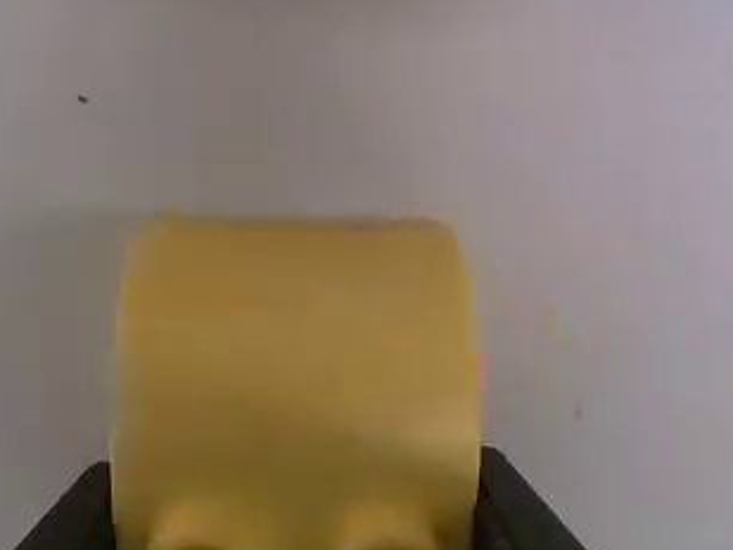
Question: how far away is the surface at x=193, y=202 from the camera in this shot
Use inches. Roughly is fine.
Answer: 4 inches.

Question: distance from camera to the surface at x=551, y=499? Use inches. Roughly is fine.
Answer: 4 inches.

Question: How far off is the surface at x=487, y=456 from whoever took this picture? Use inches. Roughly is fine.
Answer: 4 inches.

Question: What's nearer the camera in this picture, the surface at x=646, y=446 or the surface at x=233, y=58?
Answer: The surface at x=233, y=58.

